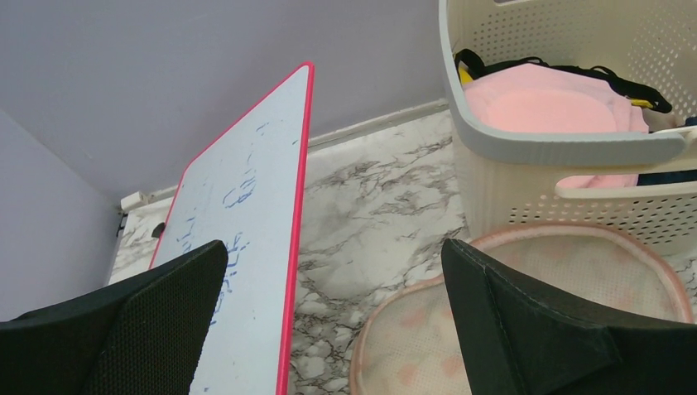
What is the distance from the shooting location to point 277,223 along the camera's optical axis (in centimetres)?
30.7

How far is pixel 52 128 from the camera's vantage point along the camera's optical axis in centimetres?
53.6

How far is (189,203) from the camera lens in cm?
48.9

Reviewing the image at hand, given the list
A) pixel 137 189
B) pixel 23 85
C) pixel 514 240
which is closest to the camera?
pixel 514 240

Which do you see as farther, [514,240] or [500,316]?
[514,240]

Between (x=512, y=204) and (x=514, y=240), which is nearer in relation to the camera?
(x=512, y=204)

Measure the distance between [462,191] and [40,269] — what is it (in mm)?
564

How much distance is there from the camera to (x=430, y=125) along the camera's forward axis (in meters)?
0.59

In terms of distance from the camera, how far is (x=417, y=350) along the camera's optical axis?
36.5cm

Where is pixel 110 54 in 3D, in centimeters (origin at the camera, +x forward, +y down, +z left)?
(48.2, -19.2, 32.0)

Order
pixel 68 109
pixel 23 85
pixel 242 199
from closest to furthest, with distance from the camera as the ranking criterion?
1. pixel 242 199
2. pixel 23 85
3. pixel 68 109

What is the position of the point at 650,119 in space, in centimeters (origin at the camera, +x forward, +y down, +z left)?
(38.3, -8.4, -32.7)

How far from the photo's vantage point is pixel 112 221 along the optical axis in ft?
2.09

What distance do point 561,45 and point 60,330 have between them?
0.66 m

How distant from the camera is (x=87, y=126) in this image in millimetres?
545

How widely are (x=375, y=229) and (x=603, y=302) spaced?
257mm

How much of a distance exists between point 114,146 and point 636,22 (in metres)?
0.77

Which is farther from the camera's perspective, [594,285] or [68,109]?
[68,109]

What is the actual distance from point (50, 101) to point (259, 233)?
1.404 feet

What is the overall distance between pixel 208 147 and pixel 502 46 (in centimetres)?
48.4

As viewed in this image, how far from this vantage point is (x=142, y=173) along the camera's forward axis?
2.050ft

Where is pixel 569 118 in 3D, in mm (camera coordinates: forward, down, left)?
(347, -78, -216)

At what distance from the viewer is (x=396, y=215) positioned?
0.48m
